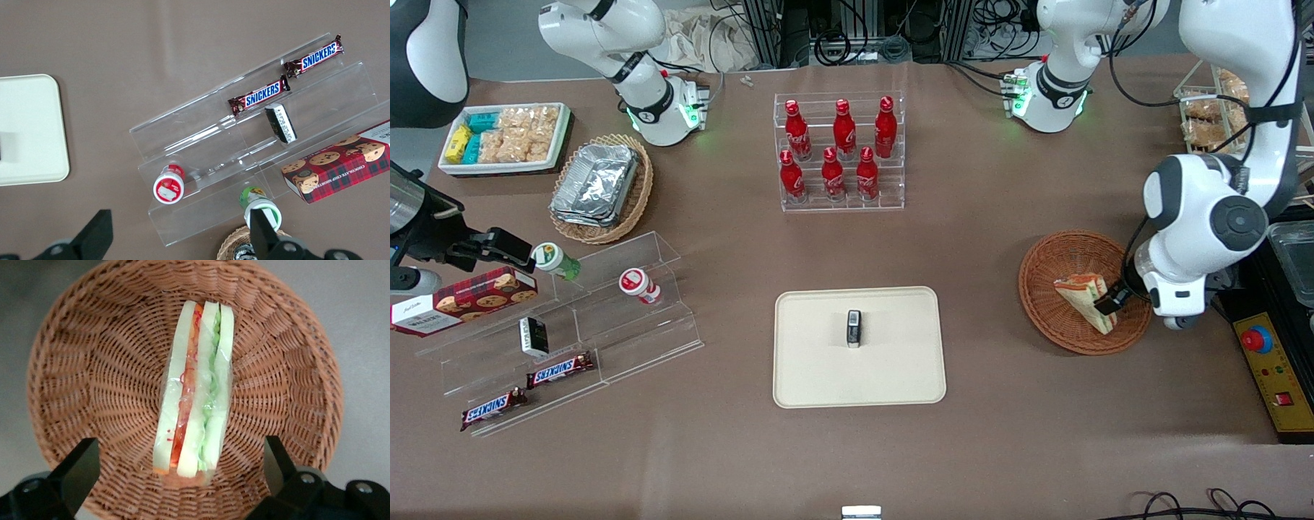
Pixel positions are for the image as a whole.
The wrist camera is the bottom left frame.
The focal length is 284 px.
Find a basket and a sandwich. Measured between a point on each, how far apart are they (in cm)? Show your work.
Basket: at (87, 353), depth ~ 29.3 cm
Sandwich: at (196, 382), depth ~ 21.8 cm
Offset in the image plane ~ 12.1 cm
Depth offset = 29.3 - 21.8 = 7.5 cm
Total distance = sqrt(offset in the image plane**2 + depth offset**2) = sqrt(12.1**2 + 7.5**2) = 14.2 cm
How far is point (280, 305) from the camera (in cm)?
23.2
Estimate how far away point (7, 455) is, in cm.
33.8
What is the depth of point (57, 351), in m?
0.265
